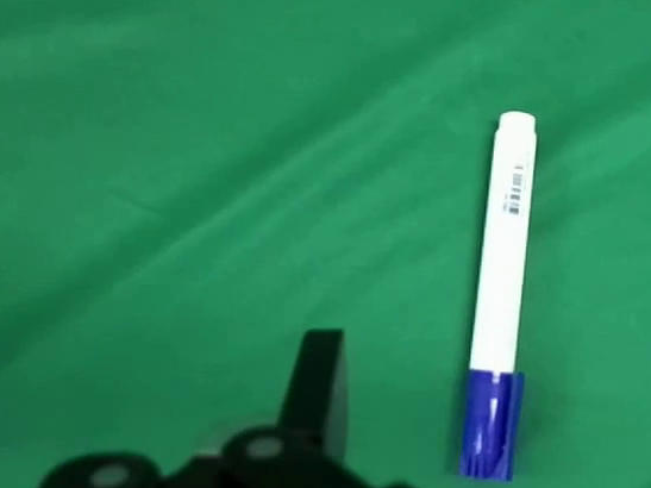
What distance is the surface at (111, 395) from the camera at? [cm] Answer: Approximately 30.0 cm.
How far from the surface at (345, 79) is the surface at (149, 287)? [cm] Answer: Around 10.2 cm.
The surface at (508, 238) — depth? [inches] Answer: The camera is 12.3 in from the surface at (508, 238).
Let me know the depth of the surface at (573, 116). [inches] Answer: 12.9 in or so.
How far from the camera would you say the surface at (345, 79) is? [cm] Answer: Depth: 32.3 cm.
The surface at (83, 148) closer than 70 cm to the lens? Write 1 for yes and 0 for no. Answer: 1
